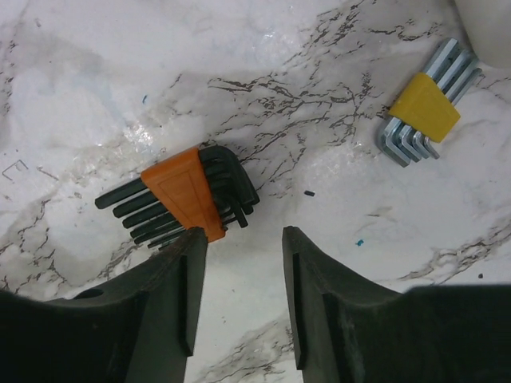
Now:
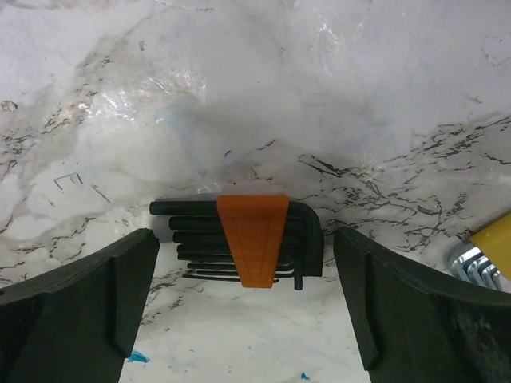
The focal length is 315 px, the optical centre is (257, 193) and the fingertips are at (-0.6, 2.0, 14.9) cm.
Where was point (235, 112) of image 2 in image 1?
[138, 59]
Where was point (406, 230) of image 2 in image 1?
[330, 123]
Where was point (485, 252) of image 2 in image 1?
[405, 119]
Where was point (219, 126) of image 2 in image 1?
[129, 75]
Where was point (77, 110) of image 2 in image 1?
[2, 100]
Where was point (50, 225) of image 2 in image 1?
[12, 219]
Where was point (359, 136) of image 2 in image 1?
[253, 47]
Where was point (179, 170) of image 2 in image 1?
[108, 129]
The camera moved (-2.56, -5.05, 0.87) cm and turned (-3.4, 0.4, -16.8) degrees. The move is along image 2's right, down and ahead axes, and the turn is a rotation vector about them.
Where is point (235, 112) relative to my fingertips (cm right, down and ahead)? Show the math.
In image 1: (138, 59)
Lens distortion: small
Corrected for the turn = (138, 59) rotated by (3.4, -0.4, 16.8) degrees = (180, 6)
Shift in y = 6 − 112 = -106 px
Pixels from centre = 6 − 193 = -187 px
Depth = (focal length × move down − pixels from centre × move ahead) ÷ shift = (315 × (-5.05) − (-187) × 0.87) ÷ (-106) = (-1590.75 − (-162.69)) ÷ (-106) = -1428.06 ÷ (-106) = 13.5 cm
Right of the camera = (x − centre x) × depth ÷ focal length = (235 − 257) × 13.5 ÷ 315 = -0.9 cm
Down from the camera = (y − centre y) × depth ÷ focal length = (112 − 193) × 13.5 ÷ 315 = -3.5 cm
From the fingertips = (right, down, depth) − fingertips = (-0.9, -3.5, 13.5) − (-0.6, 2.0, 14.9) = (-0.3, -5.5, -1.4) cm
Between the fingers? no
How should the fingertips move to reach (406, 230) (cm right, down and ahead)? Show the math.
In image 1: (330, 123)
Lens distortion: small
Corrected for the turn = (330, 123) rotated by (3.4, -0.4, 16.8) degrees = (349, 128)
Shift in y = 128 − 230 = -102 px
Pixels from centre = 128 − 193 = -65 px
Depth = (focal length × move down − pixels from centre × move ahead) ÷ shift = (315 × (-5.05) − (-65) × 0.87) ÷ (-102) = (-1590.75 − (-56.55)) ÷ (-102) = -1534.2 ÷ (-102) = 15.0 cm
Right of the camera = (x − centre x) × depth ÷ focal length = (406 − 257) × 15.0 ÷ 315 = 7.1 cm
Down from the camera = (y − centre y) × depth ÷ focal length = (230 − 193) × 15.0 ÷ 315 = 1.8 cm
From the fingertips = (right, down, depth) − fingertips = (7.1, 1.8, 15.0) − (-0.6, 2.0, 14.9) = (7.7, -0.2, 0.1) cm
Between the fingers? no
